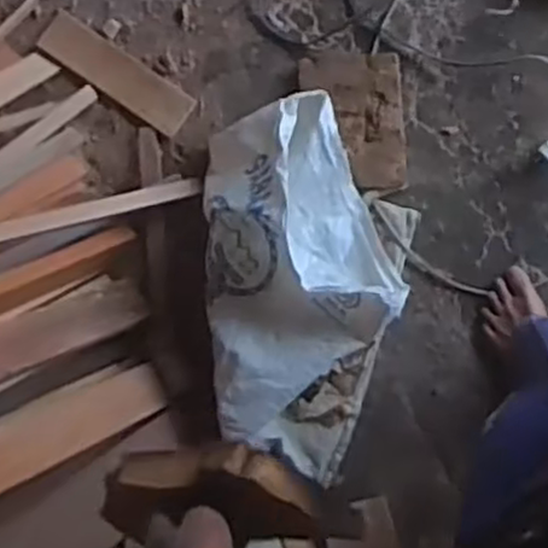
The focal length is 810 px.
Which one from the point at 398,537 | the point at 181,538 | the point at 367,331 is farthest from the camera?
the point at 398,537

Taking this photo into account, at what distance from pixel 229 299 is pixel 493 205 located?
17.71 inches

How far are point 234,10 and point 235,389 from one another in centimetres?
63.3

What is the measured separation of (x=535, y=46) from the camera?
124.3 cm

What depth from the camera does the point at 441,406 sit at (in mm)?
1367

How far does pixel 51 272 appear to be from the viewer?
1361 millimetres

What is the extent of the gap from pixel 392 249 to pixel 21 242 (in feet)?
1.933

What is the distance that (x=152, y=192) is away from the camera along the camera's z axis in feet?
4.621

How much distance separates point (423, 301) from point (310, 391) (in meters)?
0.238

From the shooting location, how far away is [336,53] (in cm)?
130.1

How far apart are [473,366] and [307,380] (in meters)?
0.276

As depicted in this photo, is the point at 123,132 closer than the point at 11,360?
No

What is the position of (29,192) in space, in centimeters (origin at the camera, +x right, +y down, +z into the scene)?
(-40.1, -14.1, 141.1)

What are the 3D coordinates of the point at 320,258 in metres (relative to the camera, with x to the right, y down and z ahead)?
(0.075, -0.025, 1.286)

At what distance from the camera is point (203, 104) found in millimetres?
1400

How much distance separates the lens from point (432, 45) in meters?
1.284

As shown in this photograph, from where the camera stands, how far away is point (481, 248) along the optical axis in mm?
1306

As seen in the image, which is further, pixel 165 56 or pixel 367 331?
pixel 165 56

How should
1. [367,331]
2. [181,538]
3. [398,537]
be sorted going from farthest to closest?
[398,537], [367,331], [181,538]

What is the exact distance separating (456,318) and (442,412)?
16.1 cm

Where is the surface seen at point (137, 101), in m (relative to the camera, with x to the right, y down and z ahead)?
(-0.236, -0.301, 1.424)

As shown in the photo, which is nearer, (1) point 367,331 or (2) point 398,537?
(1) point 367,331

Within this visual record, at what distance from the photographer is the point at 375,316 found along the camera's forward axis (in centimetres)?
125.4
